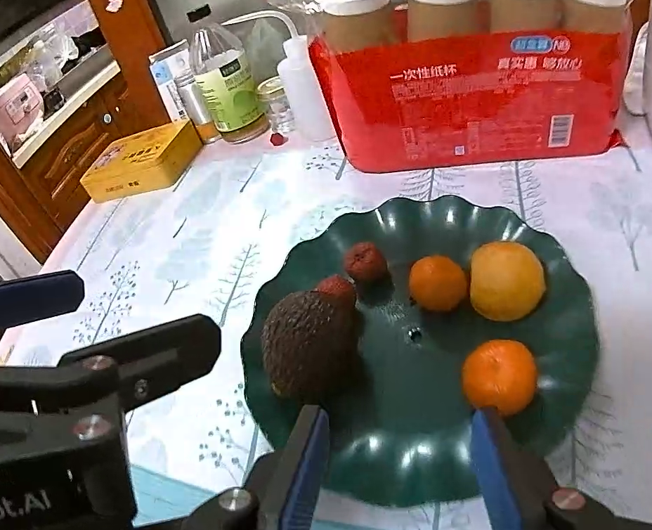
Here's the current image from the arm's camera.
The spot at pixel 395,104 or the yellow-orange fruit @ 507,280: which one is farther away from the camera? The spot at pixel 395,104
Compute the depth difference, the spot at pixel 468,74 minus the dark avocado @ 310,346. Approx. 6.7 cm
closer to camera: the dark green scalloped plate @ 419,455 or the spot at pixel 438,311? The dark green scalloped plate @ 419,455
